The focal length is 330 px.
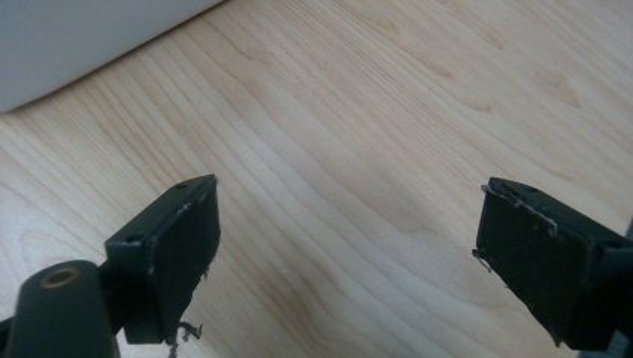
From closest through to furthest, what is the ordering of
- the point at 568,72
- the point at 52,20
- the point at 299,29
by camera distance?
the point at 52,20 < the point at 299,29 < the point at 568,72

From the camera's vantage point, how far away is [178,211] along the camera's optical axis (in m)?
0.074

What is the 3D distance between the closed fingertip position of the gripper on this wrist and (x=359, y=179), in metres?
0.058

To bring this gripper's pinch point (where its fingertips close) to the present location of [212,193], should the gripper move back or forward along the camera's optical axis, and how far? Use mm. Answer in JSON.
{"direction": "back", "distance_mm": 20}

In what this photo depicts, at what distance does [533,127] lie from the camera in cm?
21.1

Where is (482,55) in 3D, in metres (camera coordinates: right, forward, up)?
(0.117, 0.225, 0.086)

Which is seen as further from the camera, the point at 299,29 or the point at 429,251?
the point at 299,29

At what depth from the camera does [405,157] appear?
7.07 inches

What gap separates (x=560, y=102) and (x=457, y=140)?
9.9cm

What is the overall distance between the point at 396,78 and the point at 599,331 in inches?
6.45

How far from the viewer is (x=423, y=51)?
21.4 centimetres

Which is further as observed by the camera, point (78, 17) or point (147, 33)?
point (147, 33)

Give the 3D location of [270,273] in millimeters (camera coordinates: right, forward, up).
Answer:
(-20, 142, -42)

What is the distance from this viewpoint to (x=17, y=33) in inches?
4.83

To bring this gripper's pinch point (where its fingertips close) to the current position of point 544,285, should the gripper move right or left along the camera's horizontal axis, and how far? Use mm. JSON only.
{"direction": "right", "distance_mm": 42}

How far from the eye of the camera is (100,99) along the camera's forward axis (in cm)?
15.4

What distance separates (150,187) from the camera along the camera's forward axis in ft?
0.472

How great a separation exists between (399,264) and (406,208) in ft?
0.098

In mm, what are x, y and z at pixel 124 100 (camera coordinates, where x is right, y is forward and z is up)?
(-93, 156, 38)

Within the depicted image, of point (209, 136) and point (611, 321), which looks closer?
point (611, 321)

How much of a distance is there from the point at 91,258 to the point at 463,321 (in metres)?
0.165

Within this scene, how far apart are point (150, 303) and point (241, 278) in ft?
0.249

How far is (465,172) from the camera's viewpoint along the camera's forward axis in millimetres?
185

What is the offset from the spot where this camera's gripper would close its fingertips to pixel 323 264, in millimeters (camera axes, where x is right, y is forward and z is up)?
(-6, 36, -33)

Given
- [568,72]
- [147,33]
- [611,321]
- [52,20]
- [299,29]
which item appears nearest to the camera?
[611,321]

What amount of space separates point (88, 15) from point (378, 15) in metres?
0.165

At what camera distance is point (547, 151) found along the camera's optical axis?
0.206m
